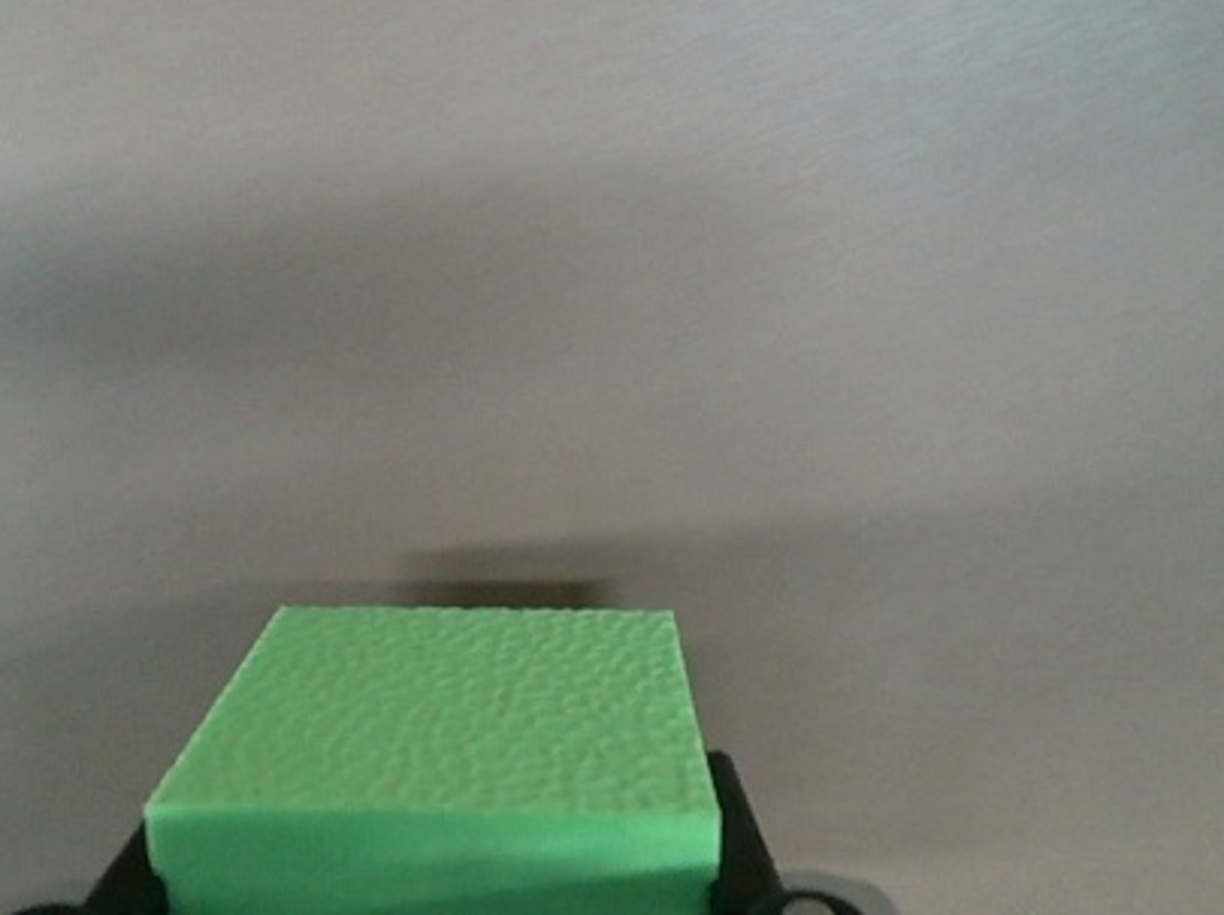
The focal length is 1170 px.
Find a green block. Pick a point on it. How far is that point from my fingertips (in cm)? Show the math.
Where the fingertips would meet: pixel (459, 798), depth ≈ 16.4 cm
Green block: pixel (430, 834), depth ≈ 12.1 cm
Forward = object depth - fingertip depth = 12.1 - 16.4 = -4.3 cm
Right of the fingertips ≈ 0.0 cm
Down from the fingertips ≈ -1.2 cm
Straight-line distance = √(forward² + right² + down²) = √((-4.3)² + 0.0² + (-1.2)²) = 4.5 cm
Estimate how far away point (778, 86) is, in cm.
18.4
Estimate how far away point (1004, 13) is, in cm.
18.0
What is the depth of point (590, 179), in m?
0.19
